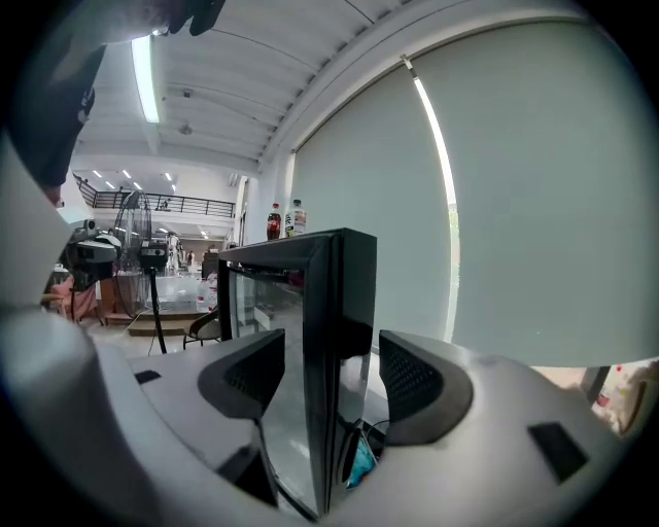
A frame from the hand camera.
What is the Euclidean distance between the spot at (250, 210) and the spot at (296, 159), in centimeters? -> 188.3 cm
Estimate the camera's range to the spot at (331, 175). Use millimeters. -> 1349 mm
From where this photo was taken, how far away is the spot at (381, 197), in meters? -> 0.942 m
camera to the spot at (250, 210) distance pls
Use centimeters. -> 323.4 cm
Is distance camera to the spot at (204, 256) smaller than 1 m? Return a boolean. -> False
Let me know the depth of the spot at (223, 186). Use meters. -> 6.507 m
